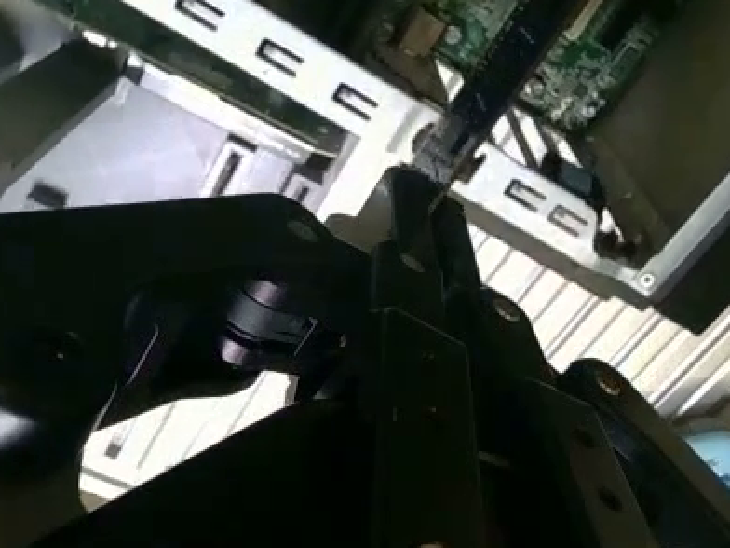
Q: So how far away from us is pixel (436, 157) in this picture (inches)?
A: 6 in
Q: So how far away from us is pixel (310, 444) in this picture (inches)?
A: 3 in
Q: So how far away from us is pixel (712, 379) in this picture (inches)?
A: 18 in
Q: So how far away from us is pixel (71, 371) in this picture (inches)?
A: 3 in
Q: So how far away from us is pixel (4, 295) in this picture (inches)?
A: 3 in
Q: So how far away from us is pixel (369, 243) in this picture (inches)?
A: 5 in
